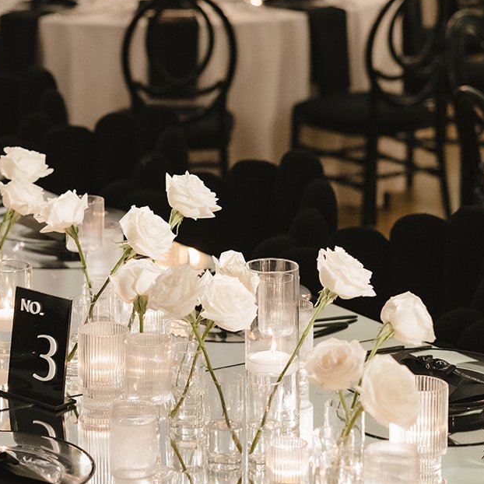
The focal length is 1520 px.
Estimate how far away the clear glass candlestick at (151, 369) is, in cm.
225.0
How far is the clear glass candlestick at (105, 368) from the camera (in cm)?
235.7
